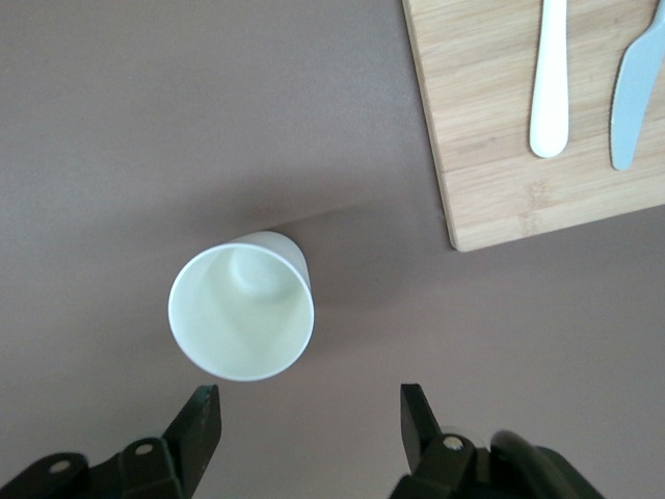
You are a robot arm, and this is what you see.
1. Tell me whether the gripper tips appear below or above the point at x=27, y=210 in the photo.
below
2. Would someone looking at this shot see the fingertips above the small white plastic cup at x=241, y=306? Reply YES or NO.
NO
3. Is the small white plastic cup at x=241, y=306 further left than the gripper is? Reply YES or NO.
YES
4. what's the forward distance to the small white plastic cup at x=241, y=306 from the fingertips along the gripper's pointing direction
112 millimetres
